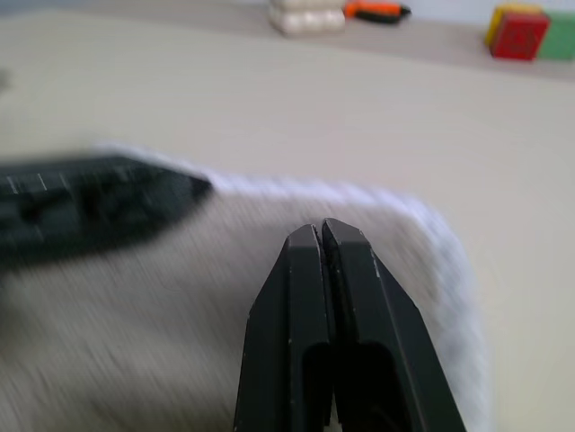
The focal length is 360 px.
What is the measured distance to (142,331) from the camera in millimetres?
97

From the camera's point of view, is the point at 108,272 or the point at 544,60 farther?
the point at 544,60

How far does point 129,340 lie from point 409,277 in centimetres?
7.9

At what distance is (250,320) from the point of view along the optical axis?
2.54 inches

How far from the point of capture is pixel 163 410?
0.274ft

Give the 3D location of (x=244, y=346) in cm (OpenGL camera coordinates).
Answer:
(-0.7, -2.3, -6.1)

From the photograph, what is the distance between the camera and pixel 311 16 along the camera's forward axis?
0.441 m

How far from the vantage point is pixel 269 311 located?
6.6 centimetres

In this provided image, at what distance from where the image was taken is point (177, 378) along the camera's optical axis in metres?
0.089

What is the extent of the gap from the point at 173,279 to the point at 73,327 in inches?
1.16

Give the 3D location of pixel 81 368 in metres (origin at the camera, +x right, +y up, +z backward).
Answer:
(-0.052, -0.040, -0.091)

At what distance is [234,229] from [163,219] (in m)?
0.021

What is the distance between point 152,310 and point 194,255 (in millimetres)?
20

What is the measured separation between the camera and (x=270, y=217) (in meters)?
0.116

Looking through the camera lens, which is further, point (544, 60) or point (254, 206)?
point (544, 60)

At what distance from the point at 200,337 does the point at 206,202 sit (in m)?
0.041

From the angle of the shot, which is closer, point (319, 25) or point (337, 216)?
point (337, 216)

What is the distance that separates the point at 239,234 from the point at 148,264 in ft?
0.093

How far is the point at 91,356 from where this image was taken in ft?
0.304

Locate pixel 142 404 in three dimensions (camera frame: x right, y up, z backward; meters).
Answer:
(-0.034, -0.046, -0.085)

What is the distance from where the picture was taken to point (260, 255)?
0.109 meters
